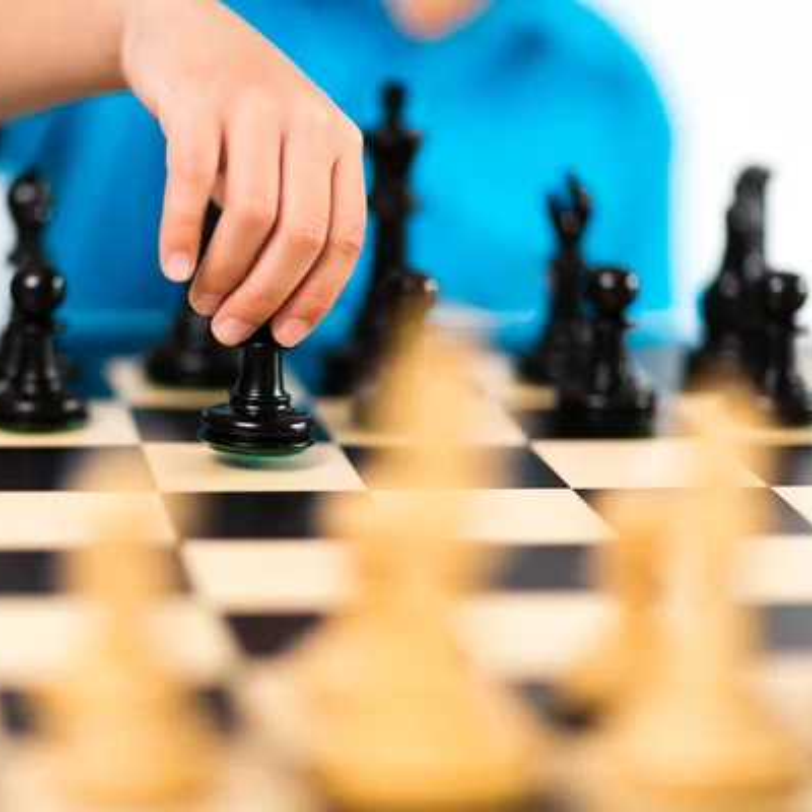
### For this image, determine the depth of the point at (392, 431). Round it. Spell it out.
Thirty inches.

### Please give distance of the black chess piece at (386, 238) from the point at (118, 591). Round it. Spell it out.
Twelve inches.

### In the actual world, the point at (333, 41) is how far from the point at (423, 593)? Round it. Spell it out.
Twenty-three inches.

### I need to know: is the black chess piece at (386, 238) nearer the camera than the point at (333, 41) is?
Yes.

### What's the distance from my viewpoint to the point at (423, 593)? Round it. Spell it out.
Twenty-two inches.

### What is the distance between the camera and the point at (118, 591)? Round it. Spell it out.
Twenty-two inches.

